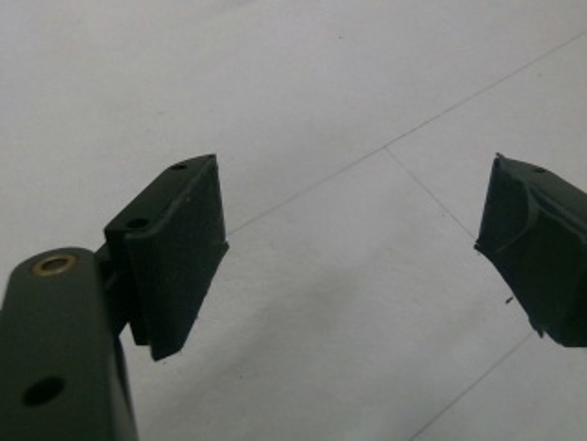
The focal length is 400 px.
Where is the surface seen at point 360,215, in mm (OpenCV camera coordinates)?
(27, -2, 156)

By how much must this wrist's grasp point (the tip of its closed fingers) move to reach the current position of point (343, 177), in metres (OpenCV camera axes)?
(0.008, -0.014, 0.060)

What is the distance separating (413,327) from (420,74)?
5.05 inches

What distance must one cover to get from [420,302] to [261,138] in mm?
98

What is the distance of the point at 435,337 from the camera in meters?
0.130

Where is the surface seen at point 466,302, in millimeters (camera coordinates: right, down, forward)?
(61, 29, 135)

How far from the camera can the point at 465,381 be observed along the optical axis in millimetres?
122

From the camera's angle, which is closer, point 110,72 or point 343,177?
point 343,177

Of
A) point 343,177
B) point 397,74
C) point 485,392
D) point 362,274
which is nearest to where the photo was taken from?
point 485,392

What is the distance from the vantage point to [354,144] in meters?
0.175

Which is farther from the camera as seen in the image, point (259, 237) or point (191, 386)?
point (259, 237)

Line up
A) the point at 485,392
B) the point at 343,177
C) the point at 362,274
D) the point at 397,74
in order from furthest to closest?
the point at 397,74, the point at 343,177, the point at 362,274, the point at 485,392

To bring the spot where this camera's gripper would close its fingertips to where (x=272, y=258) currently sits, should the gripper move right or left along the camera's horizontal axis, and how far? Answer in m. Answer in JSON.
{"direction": "left", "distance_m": 0.021}

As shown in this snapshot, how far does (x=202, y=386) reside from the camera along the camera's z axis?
0.420 feet

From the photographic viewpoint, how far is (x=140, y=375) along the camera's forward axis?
0.431 feet

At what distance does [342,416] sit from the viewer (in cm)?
12.0

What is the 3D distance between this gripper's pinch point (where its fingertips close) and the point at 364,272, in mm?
46

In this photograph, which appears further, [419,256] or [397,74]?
[397,74]

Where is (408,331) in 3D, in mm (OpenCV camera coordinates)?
(39, 38, 132)

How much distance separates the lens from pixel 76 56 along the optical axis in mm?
217

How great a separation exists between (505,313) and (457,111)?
97 mm

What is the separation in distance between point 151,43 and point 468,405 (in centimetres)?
22.4

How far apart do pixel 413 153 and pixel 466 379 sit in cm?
9.3

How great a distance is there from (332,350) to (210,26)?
0.185m

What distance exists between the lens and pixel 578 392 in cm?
11.8

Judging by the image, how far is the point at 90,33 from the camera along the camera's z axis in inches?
8.87

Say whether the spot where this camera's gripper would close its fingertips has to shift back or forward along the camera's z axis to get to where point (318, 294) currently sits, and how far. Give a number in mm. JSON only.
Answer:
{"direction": "forward", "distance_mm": 34}
